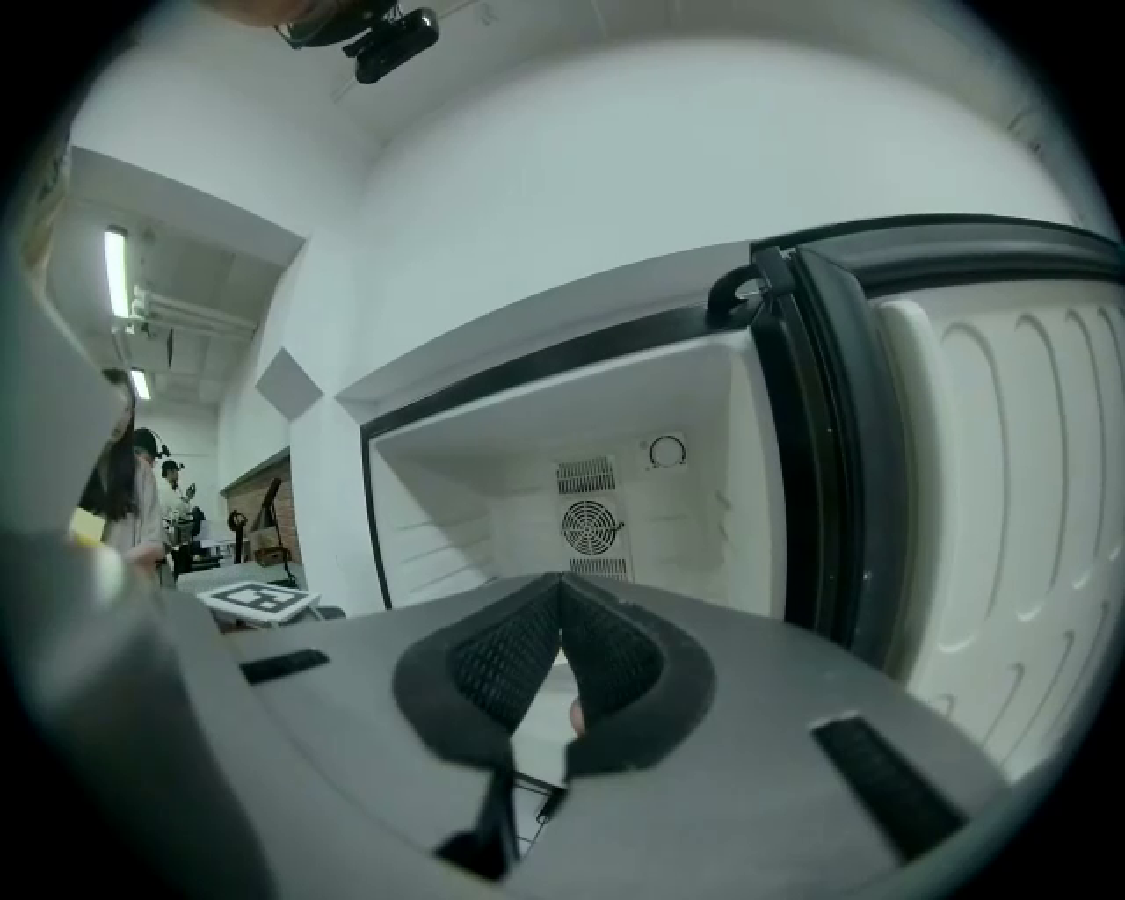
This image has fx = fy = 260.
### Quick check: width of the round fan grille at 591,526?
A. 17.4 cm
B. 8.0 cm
B

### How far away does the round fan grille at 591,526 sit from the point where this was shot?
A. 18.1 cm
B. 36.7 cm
B

